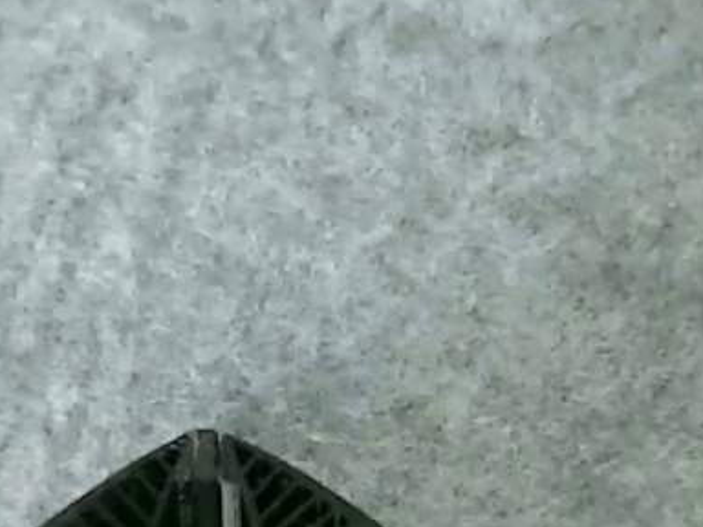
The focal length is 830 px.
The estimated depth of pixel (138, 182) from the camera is 126 mm.
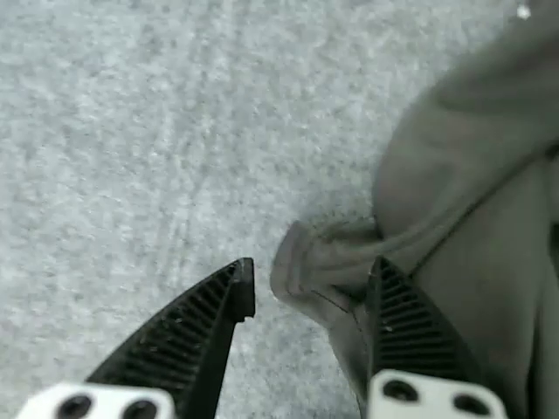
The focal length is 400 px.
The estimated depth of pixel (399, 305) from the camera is 102 mm.
